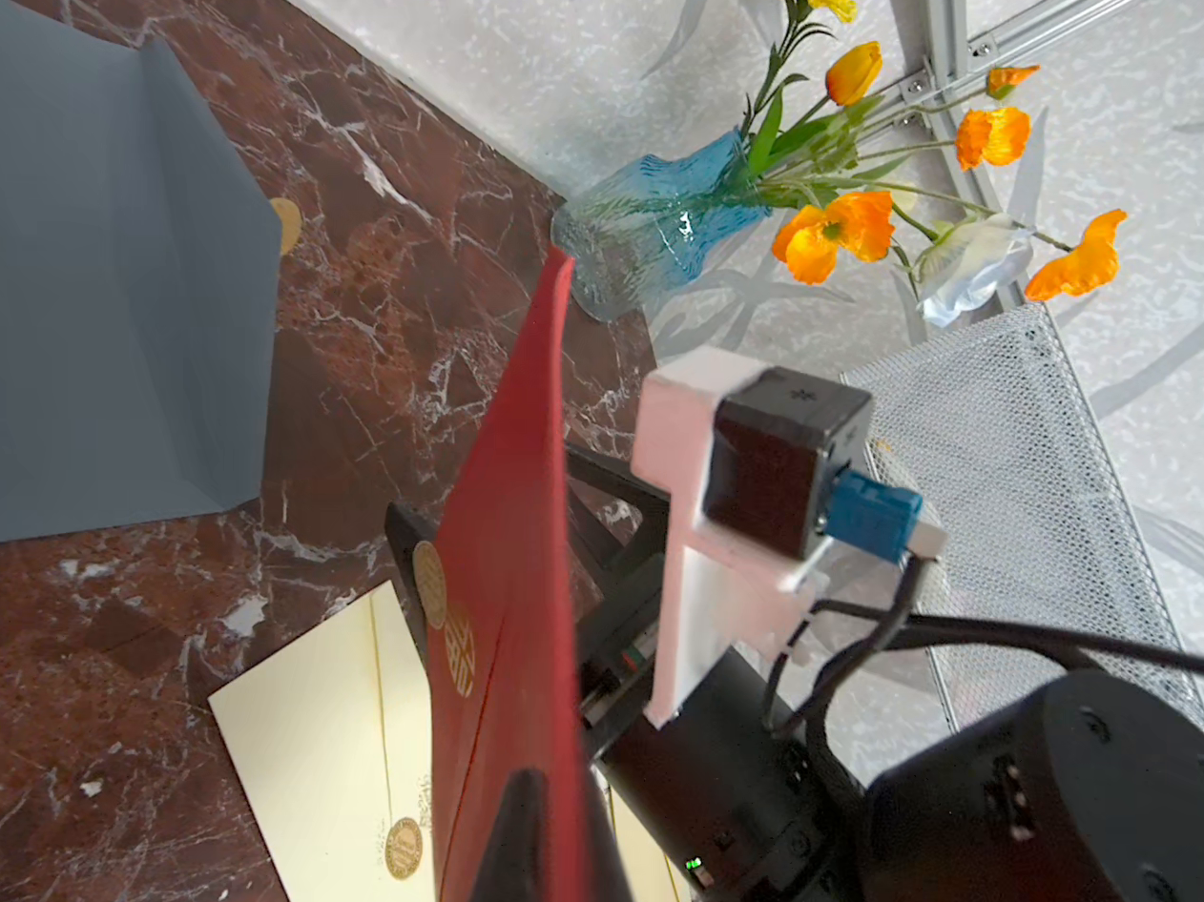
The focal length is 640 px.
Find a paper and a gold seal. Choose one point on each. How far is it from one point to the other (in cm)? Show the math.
Paper: at (63, 229), depth ≈ 27.0 cm
Gold seal: at (406, 836), depth ≈ 32.0 cm
Difference across the image ≈ 30.0 cm
Depth difference = 32.0 − 27.0 = 5.0 cm
Total distance = √(difference across the image² + depth difference²) = √(30.0² + 5.0²) = 30.4 cm
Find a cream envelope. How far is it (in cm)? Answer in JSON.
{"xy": [323, 717], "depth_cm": 30.2}
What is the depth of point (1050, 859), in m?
0.114
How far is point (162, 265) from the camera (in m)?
0.300
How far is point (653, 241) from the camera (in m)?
0.617
